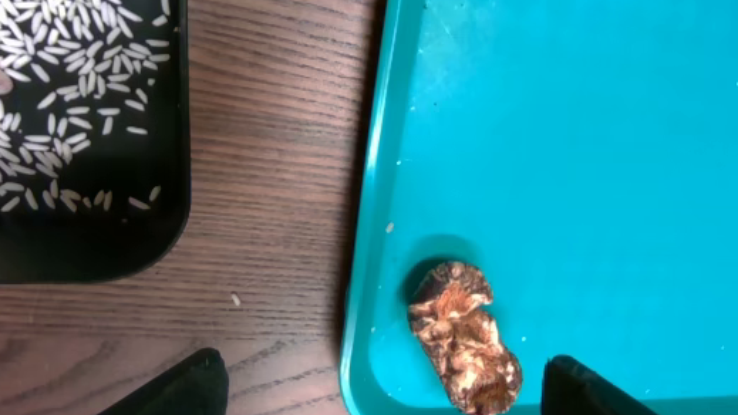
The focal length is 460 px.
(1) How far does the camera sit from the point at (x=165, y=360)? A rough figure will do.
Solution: 18 centimeters
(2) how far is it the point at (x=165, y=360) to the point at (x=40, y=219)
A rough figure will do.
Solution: 7 centimeters
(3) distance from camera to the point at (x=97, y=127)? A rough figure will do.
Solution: 16 centimeters
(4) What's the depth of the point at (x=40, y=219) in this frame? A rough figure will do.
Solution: 16 centimeters
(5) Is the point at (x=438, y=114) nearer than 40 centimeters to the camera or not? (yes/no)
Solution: Yes
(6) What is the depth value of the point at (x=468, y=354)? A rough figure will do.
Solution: 19 centimeters
